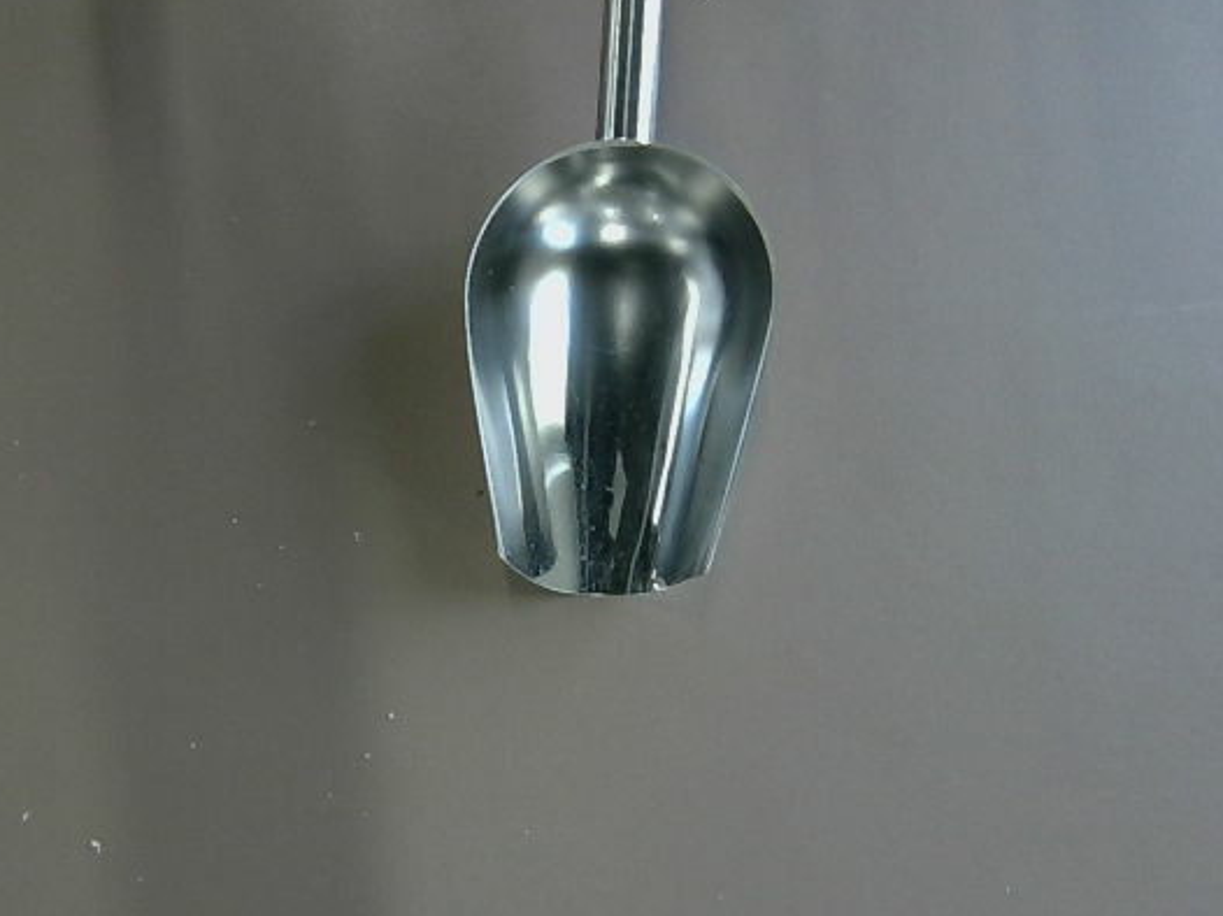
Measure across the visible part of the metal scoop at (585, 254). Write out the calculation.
Actual size ≈ 9.2 cm
Edge pixels: (470, 254), (768, 254)
Size in the image = 768 - 470 = 298 px
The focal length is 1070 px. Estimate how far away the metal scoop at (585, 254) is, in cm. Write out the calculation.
Depth = focal length * actual size / size in the image = 1070 * 9.2 / 298 = 33.0 cm
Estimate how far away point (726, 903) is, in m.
0.367
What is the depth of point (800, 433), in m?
0.371
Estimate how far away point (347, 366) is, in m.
0.377
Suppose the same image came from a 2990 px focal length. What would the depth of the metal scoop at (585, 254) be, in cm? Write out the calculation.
Depth = focal length * actual size / size in the image = 2990 * 9.2 / 298 = 92.3 cm
